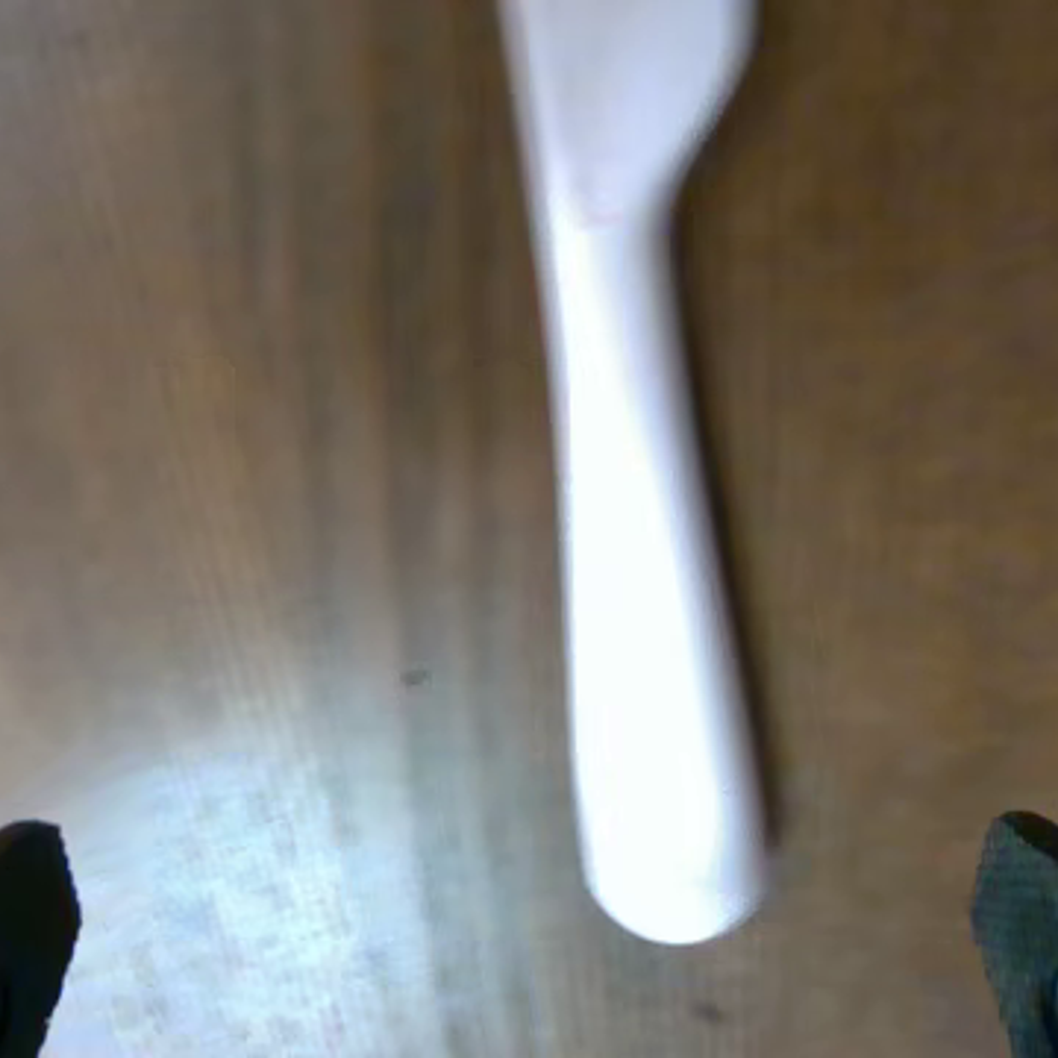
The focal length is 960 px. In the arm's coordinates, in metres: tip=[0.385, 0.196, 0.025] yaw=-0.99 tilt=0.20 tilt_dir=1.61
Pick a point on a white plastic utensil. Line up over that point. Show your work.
White plastic utensil: pixel (624, 63)
Going straight down, the gripper lands at: (569, 703)
Offset right in the image ≈ 0.004 m
Offset up in the image ≈ 0.076 m
Image right, in the arm's axes = (cos(yaw), sin(yaw)) = (cos(-0.99), sin(-0.99)) = (0.549, -0.836)
Image up, in the arm's axes = (-sin(yaw), cos(yaw)) = (0.836, 0.549)
Move = offset right × image right + offset up × image up = 0.004 × (0.549, -0.836) + 0.076 × (0.836, 0.549) = (0.066, 0.038) m
Goal = tip + move = (0.385, 0.196) + (0.066, 0.038) = (0.451, 0.234) m
Distance to move = √(0.066² + 0.038²) = 0.076 m
Lined up to begin with (within 0.02 m)? 0.076 ≥ 0.02, so no
